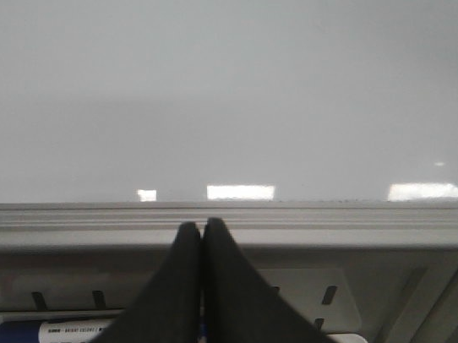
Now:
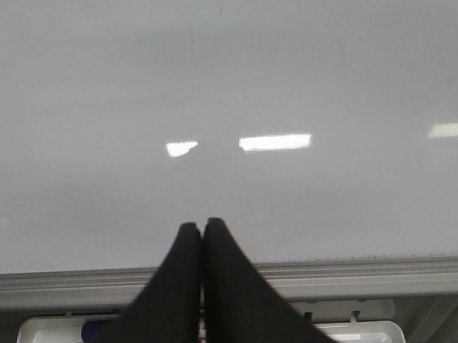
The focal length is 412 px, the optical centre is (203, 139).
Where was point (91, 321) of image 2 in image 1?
[9, 321]
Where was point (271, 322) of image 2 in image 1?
on the gripper
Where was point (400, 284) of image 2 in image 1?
[375, 232]
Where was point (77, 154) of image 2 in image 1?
[1, 60]
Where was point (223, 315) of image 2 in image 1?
on the gripper
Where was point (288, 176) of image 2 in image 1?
[250, 104]
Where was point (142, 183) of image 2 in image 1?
[77, 101]
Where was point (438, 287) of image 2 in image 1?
[418, 237]
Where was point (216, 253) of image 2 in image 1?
on the gripper
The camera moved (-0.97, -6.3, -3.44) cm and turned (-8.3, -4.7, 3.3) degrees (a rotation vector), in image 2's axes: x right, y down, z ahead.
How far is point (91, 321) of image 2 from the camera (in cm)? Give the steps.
Same point in image 1: (9, 321)
Lens distortion: small
With the camera's turn undone = (9, 321) rotated by (8.3, 4.7, -3.3) degrees = (66, 258)
Parallax in y = 258 - 321 = -63 px
Pixels from centre = 258 - 139 = 119 px
Depth = (focal length · move down - pixels from centre · move ahead) / parallax = (412 · (-6.3) - 119 · (-3.44)) / (-63) = (-2595.6 - (-409.36)) / (-63) = -2186.24 / (-63) = 34.7 cm
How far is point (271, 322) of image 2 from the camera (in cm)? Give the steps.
Same point in image 1: it moves with the camera, so can't triangulate
Depth by eye ≈ 6.7 cm
